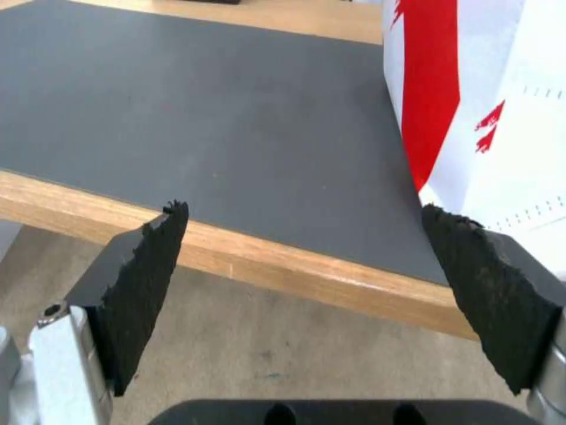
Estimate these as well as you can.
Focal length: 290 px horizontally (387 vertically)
measured distance the mat at (207, 112) to the spot at pixel (154, 58): 16 cm
closer to viewer the mat at (207, 112) vs the spot at pixel (150, 33): the mat at (207, 112)
the spot at pixel (149, 406) or the spot at pixel (111, 94) in front: the spot at pixel (111, 94)
depth to the spot at pixel (154, 58): 42 cm
closest between the spot at pixel (362, 97) and the spot at pixel (465, 293): the spot at pixel (465, 293)
the spot at pixel (119, 210) depth estimate: 24 cm
